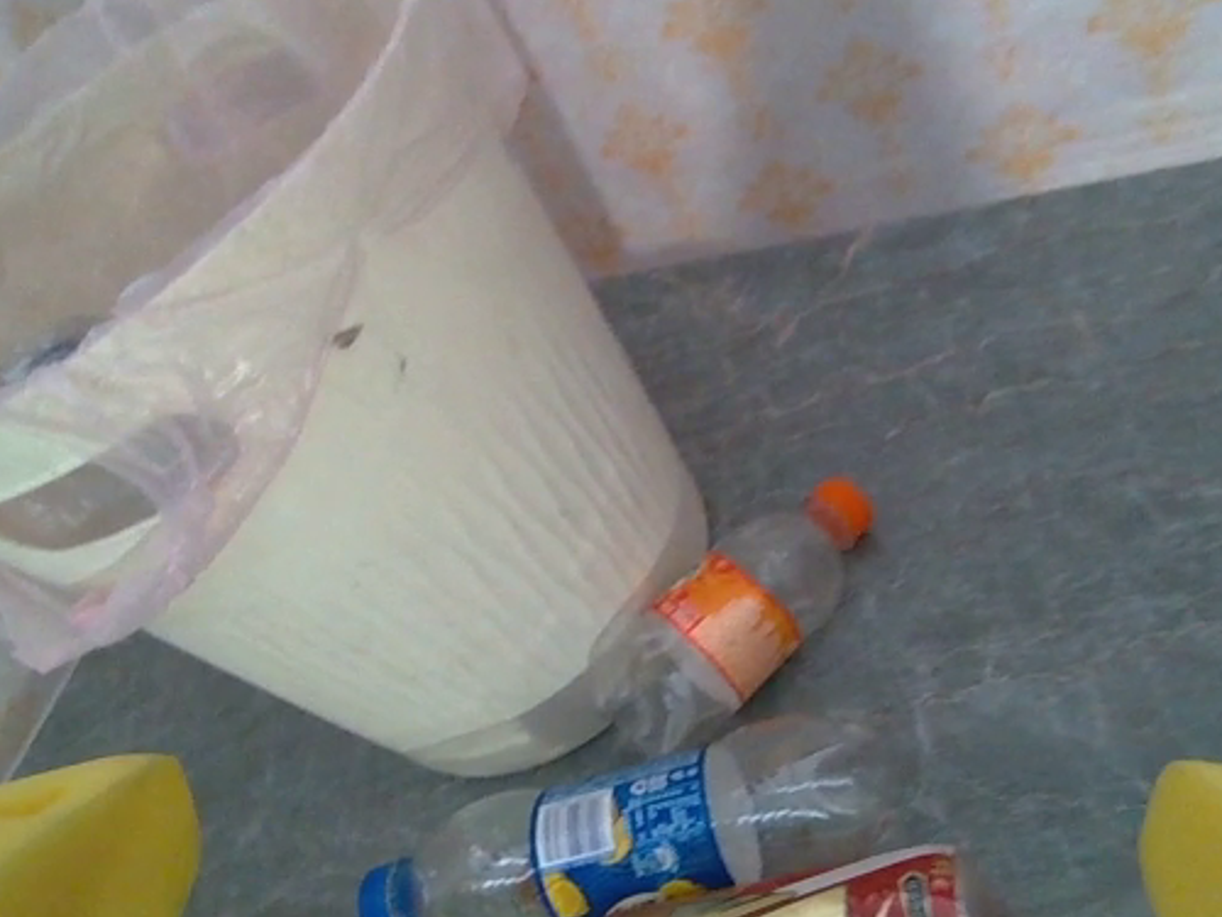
What is the real-world size of the bottle at (675, 671) at its longest?
[1] 15.5 cm [2] 9.4 cm
1
Estimate the bottle at (675, 671)'s real width, not how big it looks in the image.
[1] 1.5 cm [2] 2.8 cm [3] 5.4 cm [4] 0.8 cm
3
